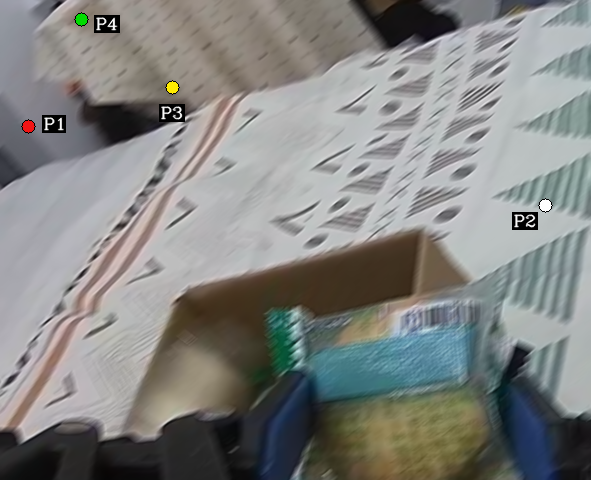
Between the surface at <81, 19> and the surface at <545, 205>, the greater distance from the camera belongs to the surface at <81, 19>.
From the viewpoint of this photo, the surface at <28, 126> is 1.743 m away.
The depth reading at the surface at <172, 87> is 1.074 m.
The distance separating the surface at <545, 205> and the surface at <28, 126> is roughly 1.673 m.
